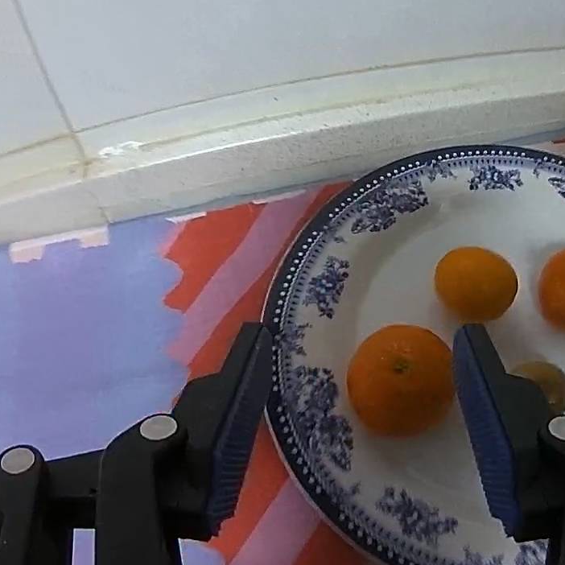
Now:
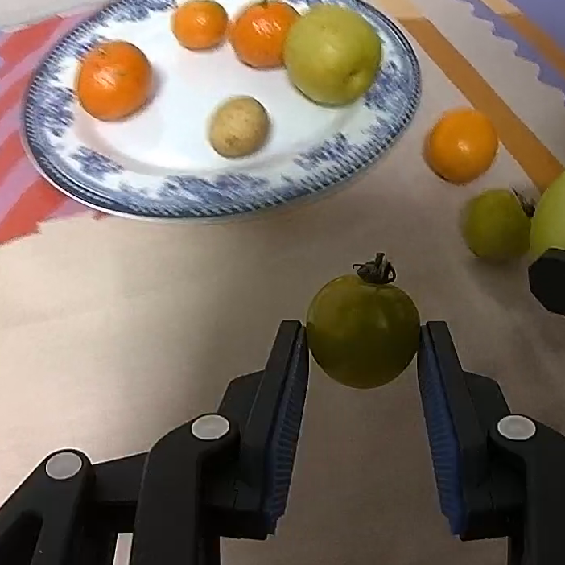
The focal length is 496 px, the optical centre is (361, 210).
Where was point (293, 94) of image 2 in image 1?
out of view
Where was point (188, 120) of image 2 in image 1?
hidden
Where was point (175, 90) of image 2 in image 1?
hidden
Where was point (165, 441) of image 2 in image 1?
on the gripper
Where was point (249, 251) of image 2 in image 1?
out of view
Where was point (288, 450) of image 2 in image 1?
on the gripper
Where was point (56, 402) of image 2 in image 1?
out of view
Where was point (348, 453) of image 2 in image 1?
out of view
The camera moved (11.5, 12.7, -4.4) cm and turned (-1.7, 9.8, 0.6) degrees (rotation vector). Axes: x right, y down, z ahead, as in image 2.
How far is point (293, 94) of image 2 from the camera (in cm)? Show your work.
Same point in image 1: out of view, so can't triangulate
Depth ≈ 25.3 cm
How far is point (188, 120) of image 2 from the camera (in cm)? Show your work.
Same point in image 1: hidden, so can't triangulate
Depth ≈ 23.5 cm
